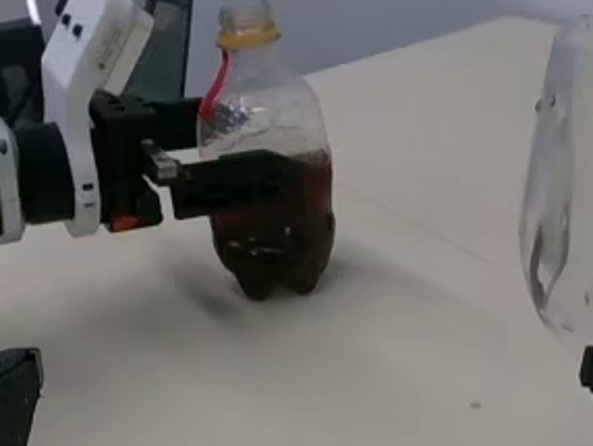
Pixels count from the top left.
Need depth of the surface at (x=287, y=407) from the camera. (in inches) About 14.0 in.
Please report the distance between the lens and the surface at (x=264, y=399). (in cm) About 36.2 cm.
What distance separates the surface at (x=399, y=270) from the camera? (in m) About 0.453 m.
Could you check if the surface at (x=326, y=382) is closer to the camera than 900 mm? Yes.
